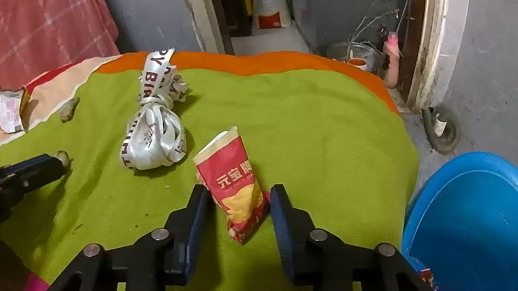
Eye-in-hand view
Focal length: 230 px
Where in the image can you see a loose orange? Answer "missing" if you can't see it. missing
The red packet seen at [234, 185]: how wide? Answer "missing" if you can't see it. Probably around 2.2 centimeters.
